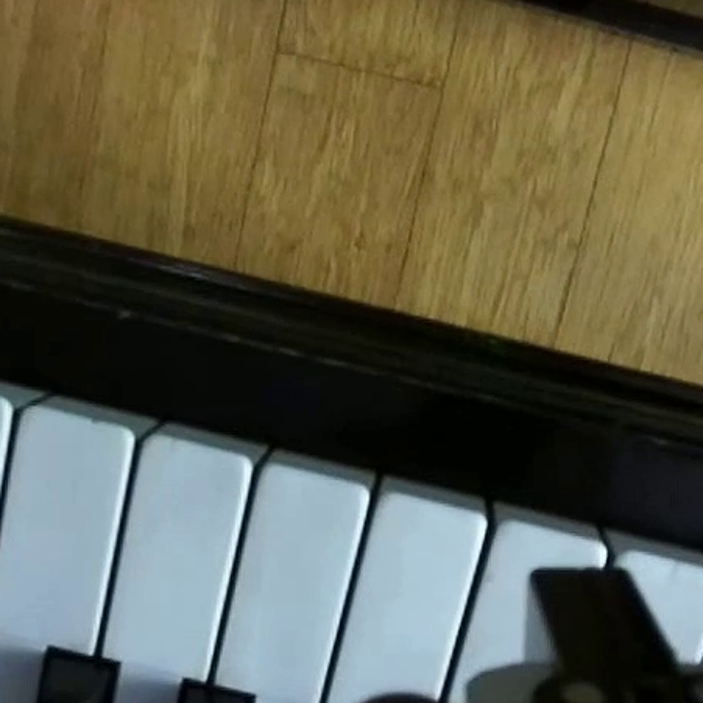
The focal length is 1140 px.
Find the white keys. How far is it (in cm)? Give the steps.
Pixel: (289, 565)
Edges: (232, 605), (338, 629)
Apparent size = √((338 − 232)² + (629 − 605)²) = 109 px
True size ≈ 2.2 cm
Depth = focal length × true size ÷ apparent size = 1140 × 2.2 ÷ 109 = 23.0 cm
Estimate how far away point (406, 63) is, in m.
0.921
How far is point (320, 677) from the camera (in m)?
0.233
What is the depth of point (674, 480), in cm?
23.7
